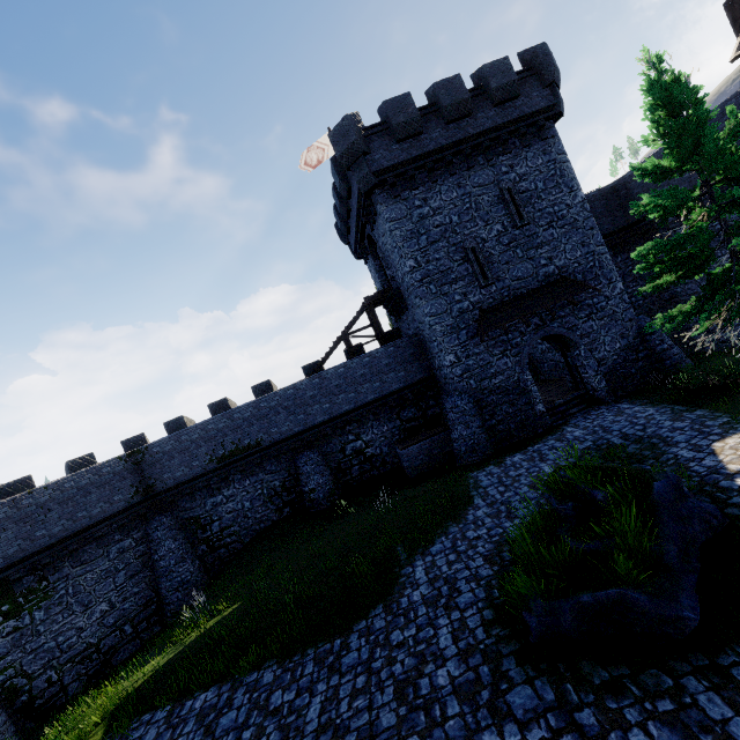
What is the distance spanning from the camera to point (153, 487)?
19.6m

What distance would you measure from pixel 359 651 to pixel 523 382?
13.7 meters

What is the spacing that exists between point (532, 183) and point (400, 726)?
2082 centimetres

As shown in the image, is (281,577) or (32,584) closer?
(281,577)

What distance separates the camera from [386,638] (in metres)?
8.00

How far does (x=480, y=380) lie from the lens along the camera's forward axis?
58.5 ft

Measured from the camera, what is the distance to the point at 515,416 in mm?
17609

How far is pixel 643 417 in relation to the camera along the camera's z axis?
45.8 feet

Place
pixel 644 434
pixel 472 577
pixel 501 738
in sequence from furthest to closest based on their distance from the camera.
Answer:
pixel 644 434, pixel 472 577, pixel 501 738

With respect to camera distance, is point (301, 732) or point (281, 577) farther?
point (281, 577)

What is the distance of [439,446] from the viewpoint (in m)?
18.8

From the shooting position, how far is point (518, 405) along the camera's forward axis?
58.2ft

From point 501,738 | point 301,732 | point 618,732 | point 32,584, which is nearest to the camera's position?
point 618,732

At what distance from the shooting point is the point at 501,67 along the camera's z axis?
56.8ft

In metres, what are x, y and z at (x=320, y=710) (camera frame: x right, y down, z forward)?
(-0.91, 6.31, 6.86)

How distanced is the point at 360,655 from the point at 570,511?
5395 mm

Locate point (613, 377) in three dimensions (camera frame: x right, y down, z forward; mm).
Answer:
(11985, 370, 18219)

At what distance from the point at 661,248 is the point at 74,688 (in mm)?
27826

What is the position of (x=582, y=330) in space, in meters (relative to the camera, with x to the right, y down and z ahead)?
(10.47, -1.97, 18.25)

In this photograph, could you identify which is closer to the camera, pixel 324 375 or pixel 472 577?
pixel 472 577

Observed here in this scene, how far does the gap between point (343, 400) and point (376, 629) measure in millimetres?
12799

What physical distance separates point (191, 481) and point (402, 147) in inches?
789

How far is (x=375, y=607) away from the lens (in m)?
9.29
